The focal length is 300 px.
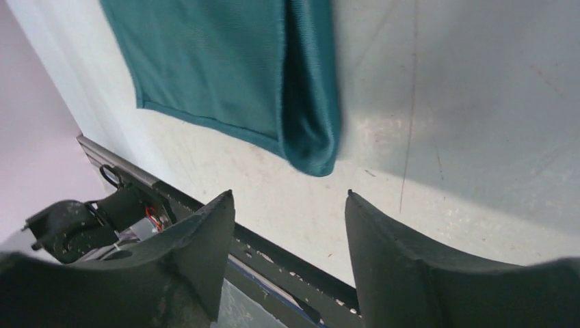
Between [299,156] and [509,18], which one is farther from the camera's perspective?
[299,156]

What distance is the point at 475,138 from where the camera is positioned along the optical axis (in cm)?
11.7

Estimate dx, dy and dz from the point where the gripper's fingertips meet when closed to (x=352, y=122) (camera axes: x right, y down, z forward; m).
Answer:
(0.033, -0.038, 0.003)

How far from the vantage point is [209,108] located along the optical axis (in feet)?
0.756

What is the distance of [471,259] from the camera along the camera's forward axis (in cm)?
7.0

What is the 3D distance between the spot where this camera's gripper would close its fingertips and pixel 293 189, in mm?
67

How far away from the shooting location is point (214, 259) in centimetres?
10.6

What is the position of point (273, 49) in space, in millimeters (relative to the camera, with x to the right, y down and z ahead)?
(-10, -61, 156)

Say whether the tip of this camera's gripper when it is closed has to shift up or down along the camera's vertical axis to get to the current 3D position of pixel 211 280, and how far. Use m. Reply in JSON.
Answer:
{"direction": "down", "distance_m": 0.024}

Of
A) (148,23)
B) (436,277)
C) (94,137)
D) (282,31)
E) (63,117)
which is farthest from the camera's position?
(63,117)

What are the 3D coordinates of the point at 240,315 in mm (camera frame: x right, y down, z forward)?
(-87, 251, 487)

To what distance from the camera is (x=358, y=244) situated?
0.385 ft

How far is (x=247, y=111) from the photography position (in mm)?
198

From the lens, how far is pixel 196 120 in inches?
9.86

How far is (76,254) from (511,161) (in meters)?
0.509

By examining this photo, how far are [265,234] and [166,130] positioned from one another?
0.503ft

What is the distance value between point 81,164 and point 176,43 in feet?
2.121

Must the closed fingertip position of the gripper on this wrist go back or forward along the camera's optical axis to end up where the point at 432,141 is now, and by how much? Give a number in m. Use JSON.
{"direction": "back", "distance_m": 0.020}

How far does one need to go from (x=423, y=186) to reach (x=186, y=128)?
0.220m

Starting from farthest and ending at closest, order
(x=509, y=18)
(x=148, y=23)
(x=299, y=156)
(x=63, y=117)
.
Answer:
1. (x=63, y=117)
2. (x=148, y=23)
3. (x=299, y=156)
4. (x=509, y=18)

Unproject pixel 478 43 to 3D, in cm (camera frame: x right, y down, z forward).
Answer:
(6.4, -4.2, 10.1)

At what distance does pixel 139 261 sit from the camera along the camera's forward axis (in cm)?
6.5

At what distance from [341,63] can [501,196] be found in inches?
3.55

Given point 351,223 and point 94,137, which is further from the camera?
point 94,137

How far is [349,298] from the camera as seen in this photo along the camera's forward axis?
243 mm

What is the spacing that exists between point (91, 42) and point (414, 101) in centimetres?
36.2
